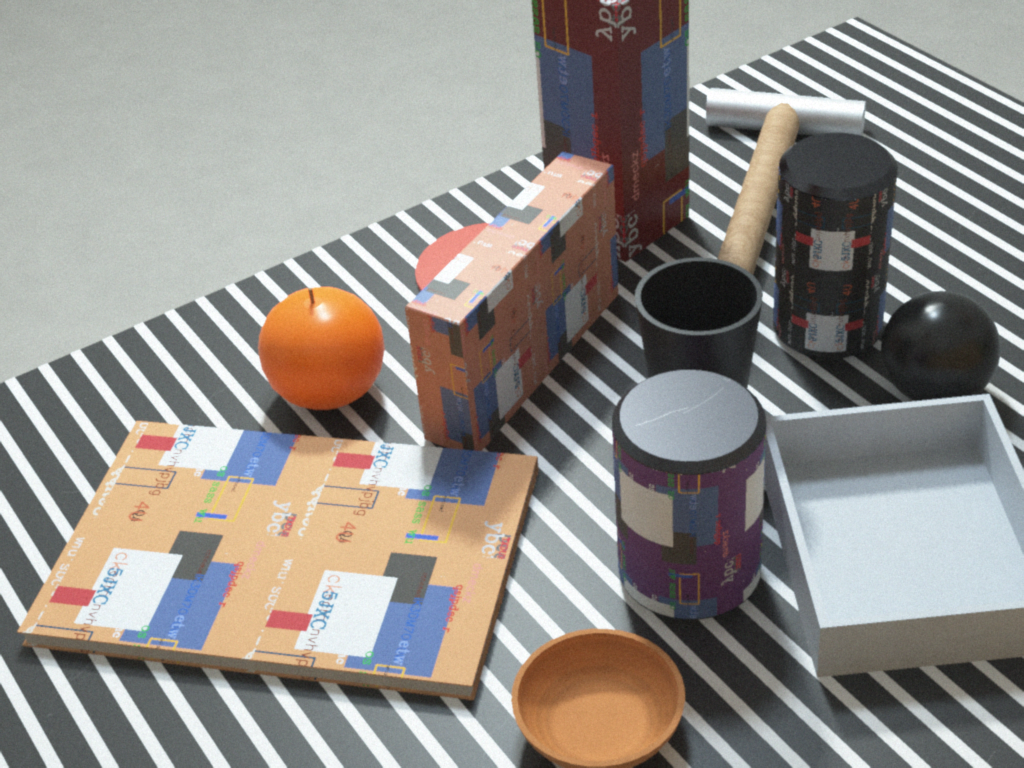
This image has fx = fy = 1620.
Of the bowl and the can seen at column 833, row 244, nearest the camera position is the bowl.
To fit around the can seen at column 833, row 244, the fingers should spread 6.4 centimetres.
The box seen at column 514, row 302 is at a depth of 91.1 centimetres.
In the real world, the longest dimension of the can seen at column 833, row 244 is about 13.3 centimetres.
